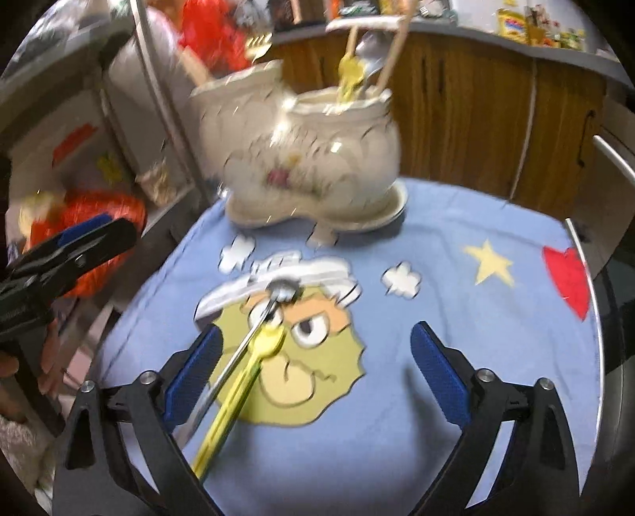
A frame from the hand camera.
Which one is more in the foreground, the spot at pixel [239, 354] or the yellow utensil at [238, 397]? The yellow utensil at [238, 397]
Which one is more in the foreground, the spot at pixel [495, 201] or the metal spoon at [254, 330]? The metal spoon at [254, 330]
Which one is more in the foreground, the cream ceramic double holder at [310, 159] or the spot at pixel [460, 169]? The cream ceramic double holder at [310, 159]
Which one is more in the foreground, the blue cartoon cloth at [457, 318] or the spot at pixel [172, 163]? The blue cartoon cloth at [457, 318]
Along the viewing direction, how far away is the spot at pixel [509, 311]? ~13.6 cm
